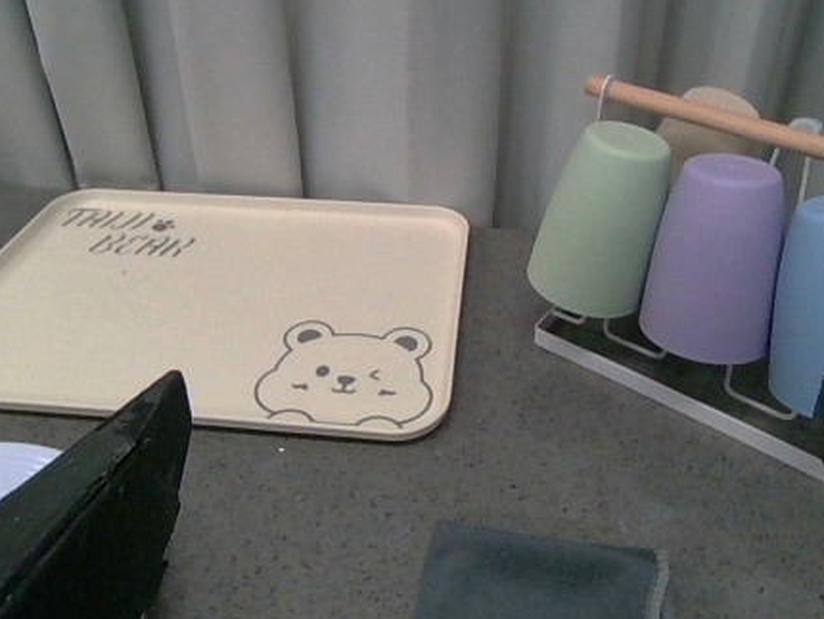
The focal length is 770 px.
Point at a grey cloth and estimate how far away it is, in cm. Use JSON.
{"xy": [520, 602], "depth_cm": 36.0}
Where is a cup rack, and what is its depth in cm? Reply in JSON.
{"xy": [612, 349], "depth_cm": 52.7}
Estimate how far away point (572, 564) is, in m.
0.373
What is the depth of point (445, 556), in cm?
38.6
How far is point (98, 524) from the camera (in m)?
0.076
